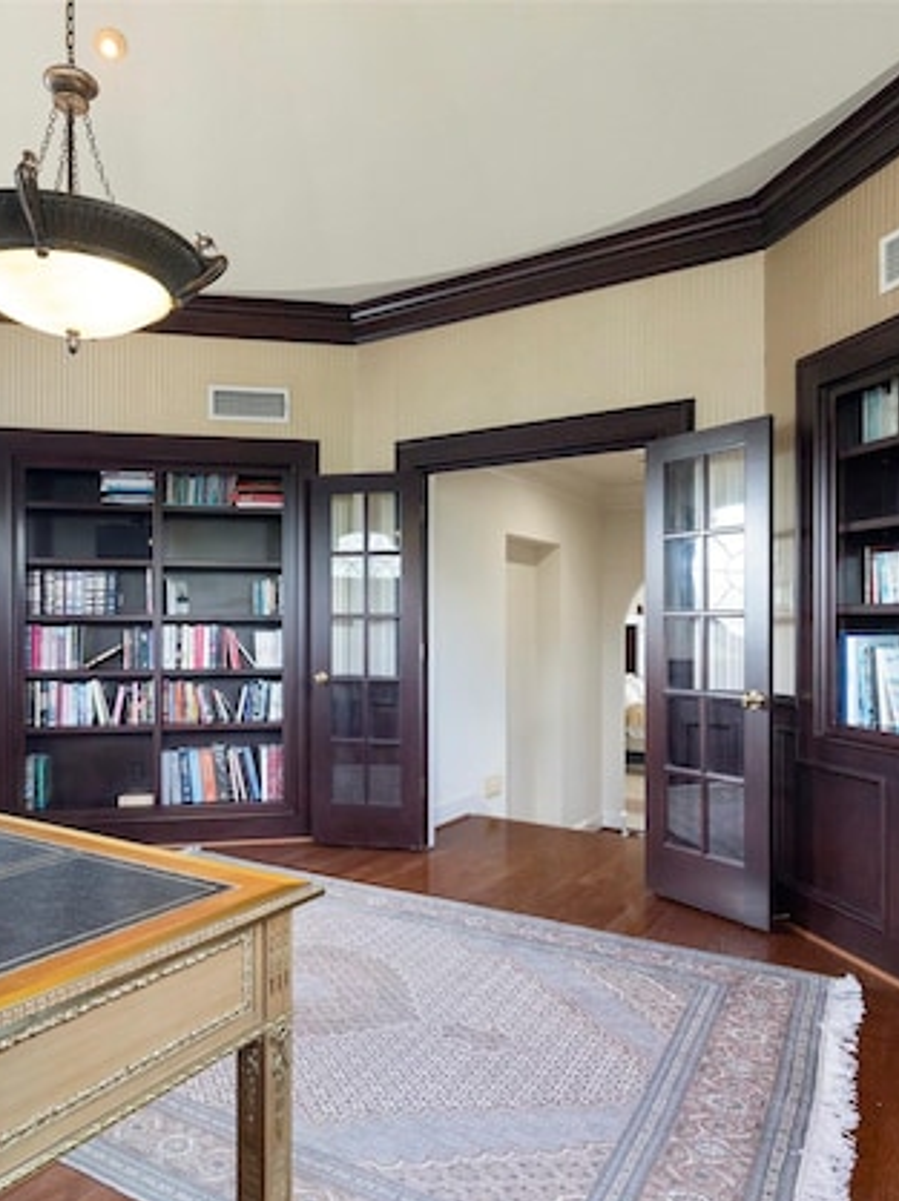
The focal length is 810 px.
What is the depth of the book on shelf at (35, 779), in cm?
437.9
